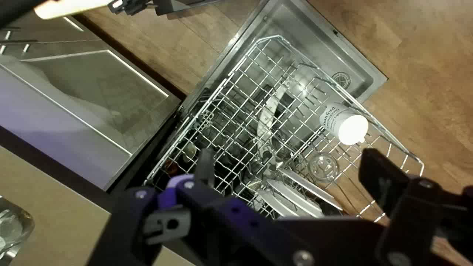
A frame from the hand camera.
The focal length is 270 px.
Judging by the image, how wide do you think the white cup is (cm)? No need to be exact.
8 cm.
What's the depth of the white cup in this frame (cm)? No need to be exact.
66 cm.
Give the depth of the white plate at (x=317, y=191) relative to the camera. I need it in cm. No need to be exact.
66 cm.
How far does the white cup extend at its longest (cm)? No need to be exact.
12 cm.
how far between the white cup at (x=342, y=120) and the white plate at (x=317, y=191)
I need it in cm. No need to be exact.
18 cm.
